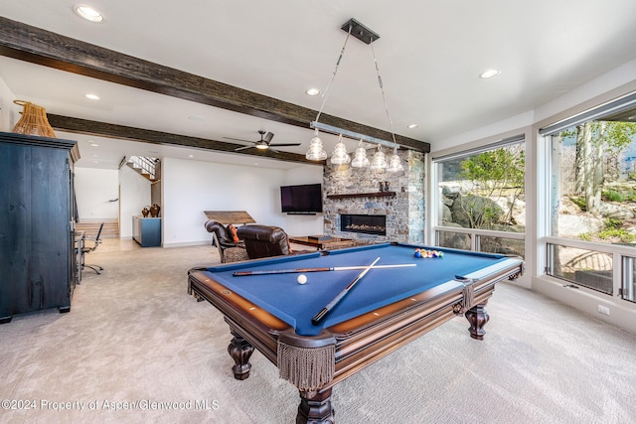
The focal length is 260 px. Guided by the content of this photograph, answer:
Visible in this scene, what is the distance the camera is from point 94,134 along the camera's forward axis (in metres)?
4.40

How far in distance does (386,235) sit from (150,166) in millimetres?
8321

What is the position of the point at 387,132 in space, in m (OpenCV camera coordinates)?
(1.26, -1.45, 4.74)

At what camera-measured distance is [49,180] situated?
2842 mm

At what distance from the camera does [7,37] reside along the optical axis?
1.95 meters

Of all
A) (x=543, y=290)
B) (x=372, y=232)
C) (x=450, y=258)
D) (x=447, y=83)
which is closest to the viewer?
(x=450, y=258)

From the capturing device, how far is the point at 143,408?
5.03ft

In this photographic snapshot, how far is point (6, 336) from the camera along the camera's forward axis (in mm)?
2373

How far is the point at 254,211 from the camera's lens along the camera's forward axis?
30.3 ft

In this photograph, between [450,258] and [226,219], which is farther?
[226,219]

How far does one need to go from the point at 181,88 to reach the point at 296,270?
2253 mm

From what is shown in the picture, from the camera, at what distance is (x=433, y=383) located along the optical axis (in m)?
1.76

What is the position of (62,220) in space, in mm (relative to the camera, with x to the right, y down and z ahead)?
(-2862, 100, 2914)

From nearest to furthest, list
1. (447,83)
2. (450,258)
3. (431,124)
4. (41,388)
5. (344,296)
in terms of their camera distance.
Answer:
(344,296), (41,388), (450,258), (447,83), (431,124)

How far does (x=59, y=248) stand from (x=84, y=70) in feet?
6.37

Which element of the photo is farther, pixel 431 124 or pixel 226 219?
pixel 226 219

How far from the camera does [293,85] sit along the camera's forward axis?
3008 mm

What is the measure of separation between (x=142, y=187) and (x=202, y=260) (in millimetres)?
5656

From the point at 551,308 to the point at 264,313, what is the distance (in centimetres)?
356

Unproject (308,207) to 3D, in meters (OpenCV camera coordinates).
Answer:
(-0.29, -0.15, 8.09)

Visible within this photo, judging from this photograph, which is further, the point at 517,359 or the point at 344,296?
the point at 517,359

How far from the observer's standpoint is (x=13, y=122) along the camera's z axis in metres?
3.39

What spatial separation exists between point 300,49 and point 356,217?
15.8ft
